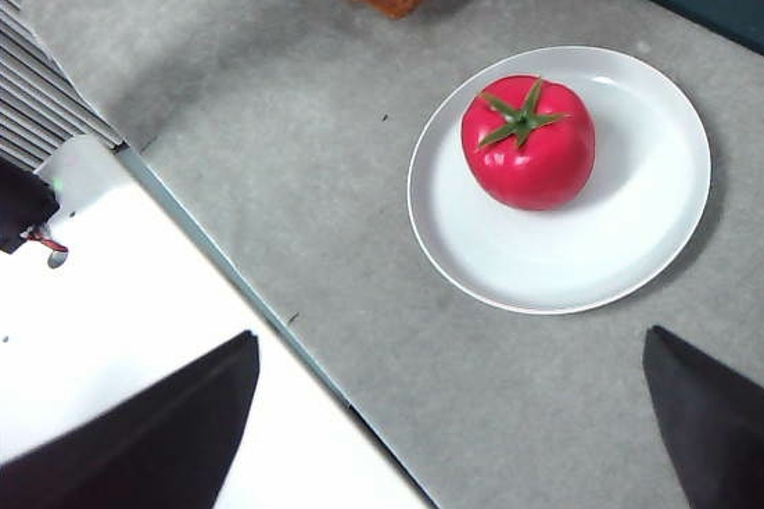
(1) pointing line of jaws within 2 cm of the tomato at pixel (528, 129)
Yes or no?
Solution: No.
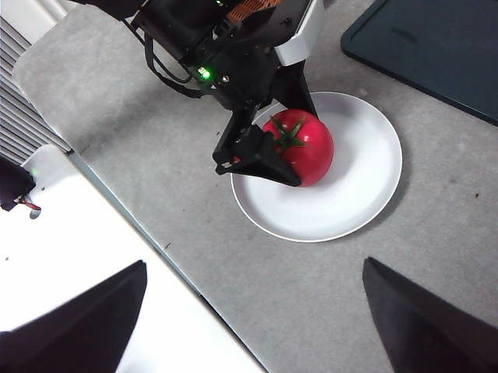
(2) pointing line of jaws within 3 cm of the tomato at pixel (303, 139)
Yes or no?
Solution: No.
